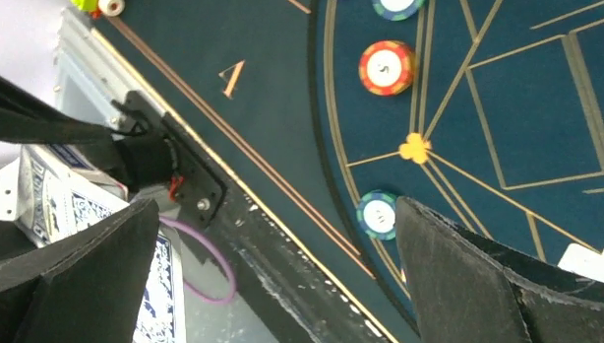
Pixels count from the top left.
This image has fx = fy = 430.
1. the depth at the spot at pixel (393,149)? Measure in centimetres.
about 34.9 cm
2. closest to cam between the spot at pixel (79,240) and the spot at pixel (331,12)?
the spot at pixel (79,240)
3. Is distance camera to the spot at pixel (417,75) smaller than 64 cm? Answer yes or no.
yes
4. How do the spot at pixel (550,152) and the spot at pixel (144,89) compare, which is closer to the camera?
the spot at pixel (550,152)
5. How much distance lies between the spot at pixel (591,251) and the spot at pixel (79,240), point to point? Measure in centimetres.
about 30.2 cm
